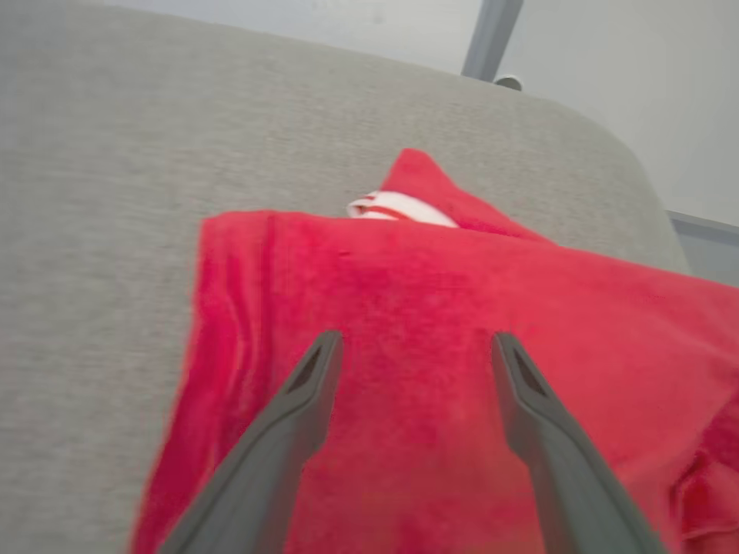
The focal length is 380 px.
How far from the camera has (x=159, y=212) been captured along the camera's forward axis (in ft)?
0.597

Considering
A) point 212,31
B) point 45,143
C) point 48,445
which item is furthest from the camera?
point 212,31

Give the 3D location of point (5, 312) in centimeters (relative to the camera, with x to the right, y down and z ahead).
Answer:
(-13.4, 1.3, 14.9)

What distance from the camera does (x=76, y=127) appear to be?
201mm

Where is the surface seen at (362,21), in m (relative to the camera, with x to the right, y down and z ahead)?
(-0.007, -0.273, 0.404)

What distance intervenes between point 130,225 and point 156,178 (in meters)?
0.029

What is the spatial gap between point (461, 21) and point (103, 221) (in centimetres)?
41.3

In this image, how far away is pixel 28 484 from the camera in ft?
0.414

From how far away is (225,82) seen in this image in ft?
0.800

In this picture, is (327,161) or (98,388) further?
(327,161)

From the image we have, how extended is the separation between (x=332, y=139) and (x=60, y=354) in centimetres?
16.8

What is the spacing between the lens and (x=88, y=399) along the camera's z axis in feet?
0.460

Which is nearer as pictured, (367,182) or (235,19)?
(367,182)

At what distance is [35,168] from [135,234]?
0.060 m

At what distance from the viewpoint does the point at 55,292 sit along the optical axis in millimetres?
156

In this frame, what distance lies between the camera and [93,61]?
23.4 cm

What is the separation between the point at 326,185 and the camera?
212 mm

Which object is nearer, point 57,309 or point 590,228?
point 57,309

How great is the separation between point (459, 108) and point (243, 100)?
153mm

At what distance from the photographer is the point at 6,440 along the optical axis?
0.429 feet

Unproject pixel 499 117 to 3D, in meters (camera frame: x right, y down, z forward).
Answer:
(0.101, -0.124, 0.284)

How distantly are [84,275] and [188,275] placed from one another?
0.126 ft

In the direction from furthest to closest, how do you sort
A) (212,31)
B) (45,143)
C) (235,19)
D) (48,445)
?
(235,19), (212,31), (45,143), (48,445)
